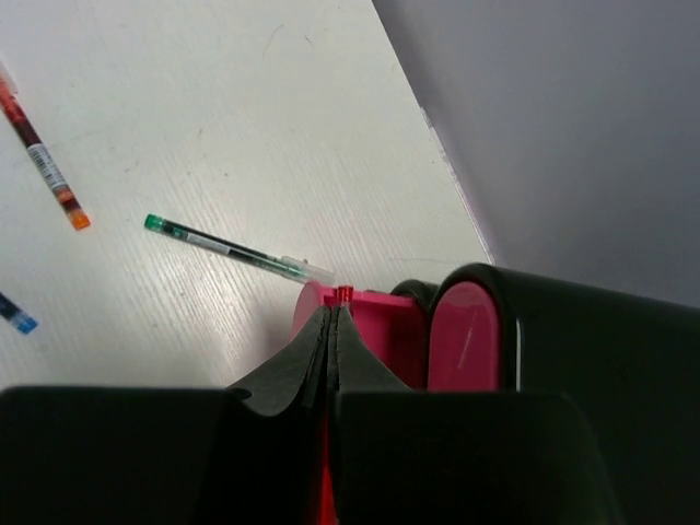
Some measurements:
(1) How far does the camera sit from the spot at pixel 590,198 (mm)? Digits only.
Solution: 312
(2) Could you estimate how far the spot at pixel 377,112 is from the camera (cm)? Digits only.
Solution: 38.5
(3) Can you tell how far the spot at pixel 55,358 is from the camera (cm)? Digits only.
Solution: 26.3
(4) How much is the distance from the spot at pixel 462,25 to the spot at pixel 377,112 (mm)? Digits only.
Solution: 96
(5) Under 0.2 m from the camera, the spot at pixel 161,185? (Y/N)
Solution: N
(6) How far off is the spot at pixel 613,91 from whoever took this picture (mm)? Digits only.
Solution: 272
